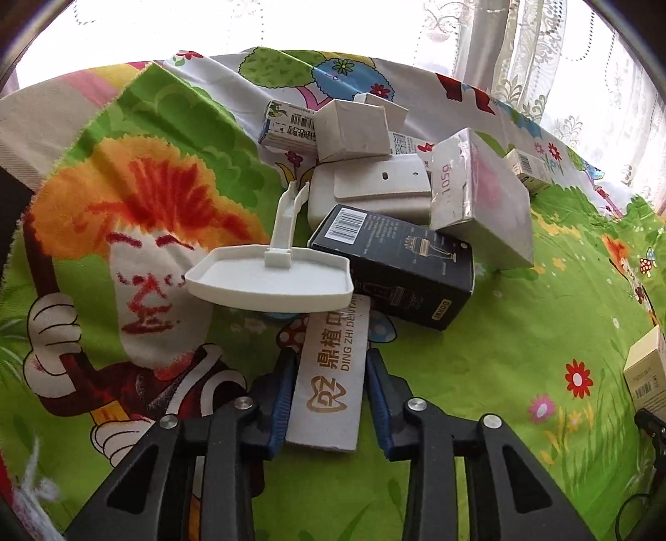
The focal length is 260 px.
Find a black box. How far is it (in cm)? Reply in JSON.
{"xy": [417, 273], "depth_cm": 11.5}
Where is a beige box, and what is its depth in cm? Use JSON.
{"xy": [350, 130], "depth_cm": 14.9}
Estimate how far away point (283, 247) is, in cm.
12.1
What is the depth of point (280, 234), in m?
0.125
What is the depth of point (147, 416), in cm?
7.6
